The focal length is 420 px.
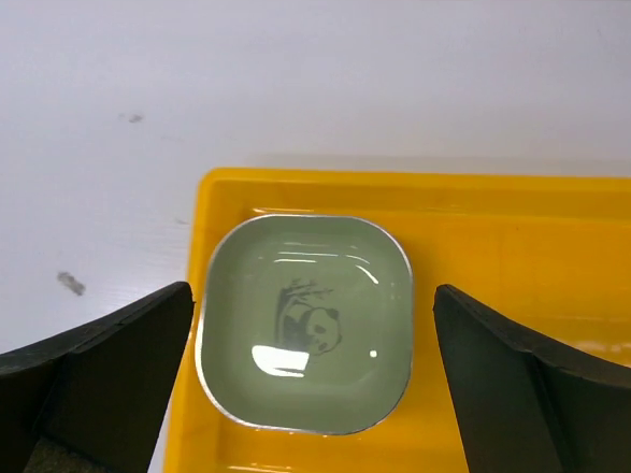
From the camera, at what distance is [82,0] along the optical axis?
45.3cm

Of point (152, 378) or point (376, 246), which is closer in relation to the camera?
point (152, 378)

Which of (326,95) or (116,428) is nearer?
(116,428)

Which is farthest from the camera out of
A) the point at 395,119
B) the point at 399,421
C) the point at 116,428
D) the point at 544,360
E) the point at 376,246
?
the point at 395,119

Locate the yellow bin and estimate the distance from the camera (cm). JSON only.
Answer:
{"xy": [512, 263], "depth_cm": 34.1}

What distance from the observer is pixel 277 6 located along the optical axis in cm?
42.2

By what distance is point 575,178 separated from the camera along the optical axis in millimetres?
293

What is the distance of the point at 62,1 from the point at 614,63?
0.555m

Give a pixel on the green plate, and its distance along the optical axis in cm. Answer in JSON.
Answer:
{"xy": [305, 323], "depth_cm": 32.4}

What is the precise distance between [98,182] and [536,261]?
40.1 centimetres

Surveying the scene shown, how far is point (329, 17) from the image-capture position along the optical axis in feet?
1.352

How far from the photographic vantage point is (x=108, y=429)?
9.4cm

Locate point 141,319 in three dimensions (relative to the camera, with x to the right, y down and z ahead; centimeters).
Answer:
(-4.5, 2.2, 11.1)

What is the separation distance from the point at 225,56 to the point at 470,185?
27.1cm

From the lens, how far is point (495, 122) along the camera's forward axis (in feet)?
1.214

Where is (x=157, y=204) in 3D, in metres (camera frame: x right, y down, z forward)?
(-0.146, -0.029, 0.393)

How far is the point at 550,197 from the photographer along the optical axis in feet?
1.001

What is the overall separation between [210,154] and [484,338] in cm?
34.4

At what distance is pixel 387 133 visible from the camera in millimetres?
380
